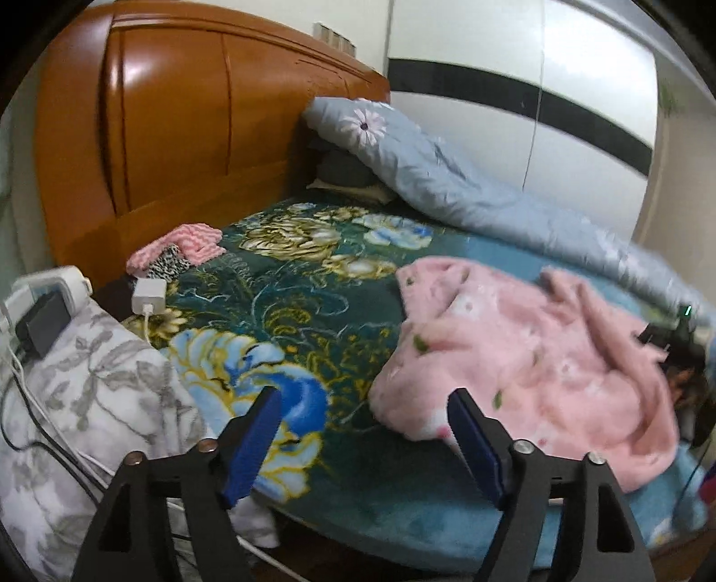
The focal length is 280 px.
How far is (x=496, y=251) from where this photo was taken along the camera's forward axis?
24.34 inches

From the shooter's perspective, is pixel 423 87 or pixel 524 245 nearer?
pixel 524 245

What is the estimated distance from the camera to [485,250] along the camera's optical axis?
1.992ft

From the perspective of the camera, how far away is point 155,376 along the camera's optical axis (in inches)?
5.88

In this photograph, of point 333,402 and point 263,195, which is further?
point 263,195

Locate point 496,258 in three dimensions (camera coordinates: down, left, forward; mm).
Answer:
(-80, -319, 581)

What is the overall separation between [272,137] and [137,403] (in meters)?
0.712

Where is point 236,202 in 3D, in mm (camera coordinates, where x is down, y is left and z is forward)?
(-223, 300, 616)

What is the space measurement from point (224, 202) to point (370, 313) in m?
0.464

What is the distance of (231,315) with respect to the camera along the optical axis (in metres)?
0.324

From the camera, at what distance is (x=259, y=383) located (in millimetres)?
245

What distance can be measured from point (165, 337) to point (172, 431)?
0.162 m

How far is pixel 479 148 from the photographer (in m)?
1.615

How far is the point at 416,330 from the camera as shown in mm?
245

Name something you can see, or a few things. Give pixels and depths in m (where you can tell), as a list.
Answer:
- pink fleece garment [529,358]: 0.273 m
- white charger [149,295]: 0.292 m
- small pink cloth [194,237]: 0.452 m
- grey-blue quilt [448,187]: 0.710 m
- floral bed blanket [290,313]: 0.345 m
- grey floral pillow [87,394]

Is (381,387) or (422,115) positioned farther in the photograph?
(422,115)

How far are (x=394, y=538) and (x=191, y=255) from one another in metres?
0.491

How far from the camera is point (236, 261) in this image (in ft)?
1.477
